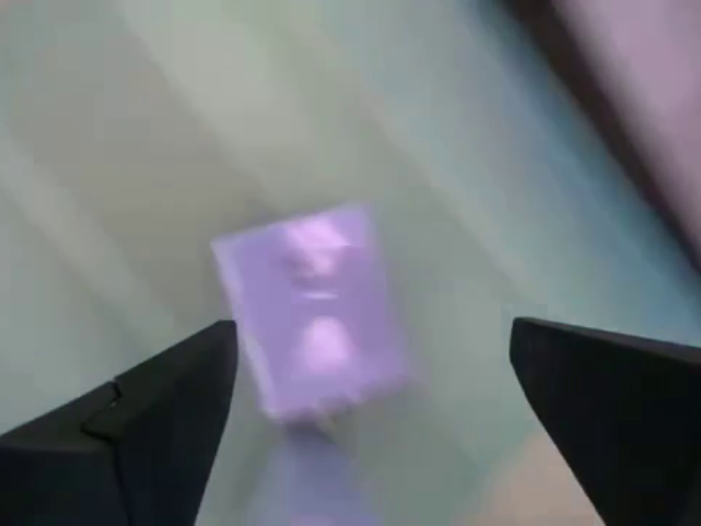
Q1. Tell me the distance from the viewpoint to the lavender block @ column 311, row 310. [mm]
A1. Estimated at 139 mm.

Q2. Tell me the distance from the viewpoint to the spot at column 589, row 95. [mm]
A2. Estimated at 187 mm.

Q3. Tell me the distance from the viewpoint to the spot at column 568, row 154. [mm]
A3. Estimated at 187 mm.

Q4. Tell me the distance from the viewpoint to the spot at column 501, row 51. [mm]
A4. Estimated at 176 mm.

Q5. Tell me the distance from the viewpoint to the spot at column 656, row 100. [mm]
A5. Estimated at 195 mm.

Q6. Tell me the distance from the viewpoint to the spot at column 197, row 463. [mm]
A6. Estimated at 83 mm.

